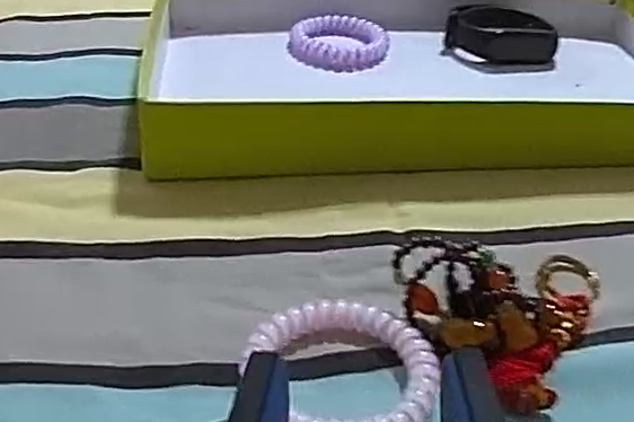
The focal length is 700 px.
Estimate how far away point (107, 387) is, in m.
0.18
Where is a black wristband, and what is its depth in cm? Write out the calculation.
Location: (501, 35)
Edge pixels: (445, 25), (558, 45)
Span in the image = √((558 − 445)² + (45 − 25)²) = 115 px
Real span ≈ 6.2 cm
Distance = focal length × real span / span in the image = 700 × 6.2 / 115 = 37.7 cm
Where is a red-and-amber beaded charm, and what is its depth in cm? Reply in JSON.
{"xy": [483, 307], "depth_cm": 19.7}
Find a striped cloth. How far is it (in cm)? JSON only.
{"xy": [8, 307], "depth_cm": 19.7}
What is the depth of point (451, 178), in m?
0.27
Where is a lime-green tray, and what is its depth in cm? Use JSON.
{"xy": [439, 139], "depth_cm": 26.5}
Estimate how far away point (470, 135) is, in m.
0.27
